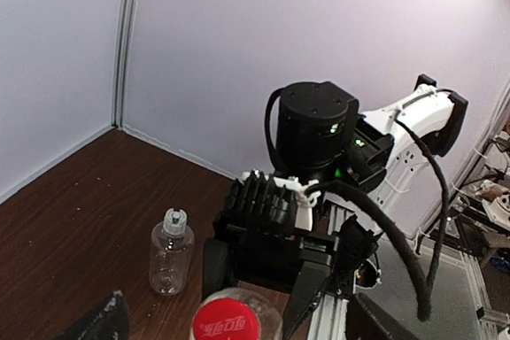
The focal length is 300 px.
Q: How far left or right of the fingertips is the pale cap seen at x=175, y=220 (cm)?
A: Left: 8.8 cm.
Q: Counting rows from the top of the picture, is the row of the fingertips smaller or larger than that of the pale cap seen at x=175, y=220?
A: Larger.
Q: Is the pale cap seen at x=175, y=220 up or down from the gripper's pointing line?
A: Down.
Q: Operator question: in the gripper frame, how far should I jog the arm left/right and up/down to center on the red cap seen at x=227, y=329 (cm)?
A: Left: 0.5 cm; down: 2.8 cm.
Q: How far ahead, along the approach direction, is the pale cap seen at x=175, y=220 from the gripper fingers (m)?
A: Approx. 0.274 m.
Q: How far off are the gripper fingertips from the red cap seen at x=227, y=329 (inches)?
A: Approx. 1.2 in.
